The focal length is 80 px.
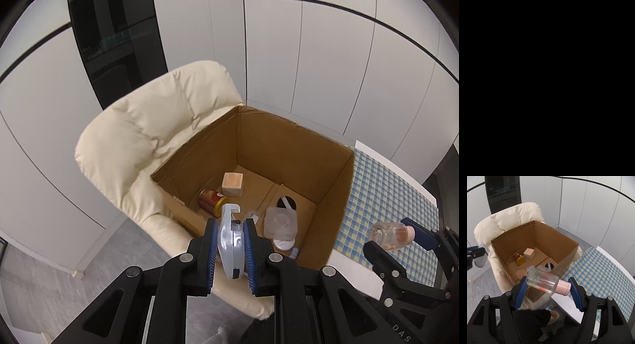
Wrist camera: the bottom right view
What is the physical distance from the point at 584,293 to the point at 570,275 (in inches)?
13.16

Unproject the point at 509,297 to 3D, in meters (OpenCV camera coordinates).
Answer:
(-0.040, 0.037, 0.065)

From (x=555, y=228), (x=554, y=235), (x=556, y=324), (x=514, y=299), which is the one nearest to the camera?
(x=514, y=299)

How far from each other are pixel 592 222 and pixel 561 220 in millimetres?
636

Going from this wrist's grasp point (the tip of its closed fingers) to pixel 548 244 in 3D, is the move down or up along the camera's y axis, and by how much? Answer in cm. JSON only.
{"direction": "up", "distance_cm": 12.4}

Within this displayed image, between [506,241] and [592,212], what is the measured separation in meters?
1.144

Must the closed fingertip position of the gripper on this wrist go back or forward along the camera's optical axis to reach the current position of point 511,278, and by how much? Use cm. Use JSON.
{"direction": "forward", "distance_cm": 7.0}

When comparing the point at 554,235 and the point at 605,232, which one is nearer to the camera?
the point at 554,235

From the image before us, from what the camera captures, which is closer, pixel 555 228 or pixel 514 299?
pixel 514 299

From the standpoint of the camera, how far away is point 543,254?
0.535 m

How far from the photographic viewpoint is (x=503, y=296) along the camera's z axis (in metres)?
0.062

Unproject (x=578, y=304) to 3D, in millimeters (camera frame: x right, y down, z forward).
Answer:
(29, 47, 70)

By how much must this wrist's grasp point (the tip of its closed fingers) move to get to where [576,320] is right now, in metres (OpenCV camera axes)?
(0.125, 0.242, 0.140)

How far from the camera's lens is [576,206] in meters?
1.002

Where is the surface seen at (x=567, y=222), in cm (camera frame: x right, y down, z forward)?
(31.3, -69.3, 132.7)

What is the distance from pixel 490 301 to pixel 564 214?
60.02 inches

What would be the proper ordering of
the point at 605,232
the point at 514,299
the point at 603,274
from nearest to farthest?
the point at 514,299, the point at 603,274, the point at 605,232

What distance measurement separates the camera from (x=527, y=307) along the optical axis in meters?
0.302

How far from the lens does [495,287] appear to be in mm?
747

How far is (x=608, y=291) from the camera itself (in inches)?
13.75

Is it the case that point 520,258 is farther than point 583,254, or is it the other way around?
point 583,254

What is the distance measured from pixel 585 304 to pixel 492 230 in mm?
538

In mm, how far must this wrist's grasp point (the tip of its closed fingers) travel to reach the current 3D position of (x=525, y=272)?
329

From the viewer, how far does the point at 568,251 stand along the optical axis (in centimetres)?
36.6

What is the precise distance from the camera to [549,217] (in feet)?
3.960

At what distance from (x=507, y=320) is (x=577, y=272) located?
1.384 feet

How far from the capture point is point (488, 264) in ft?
2.811
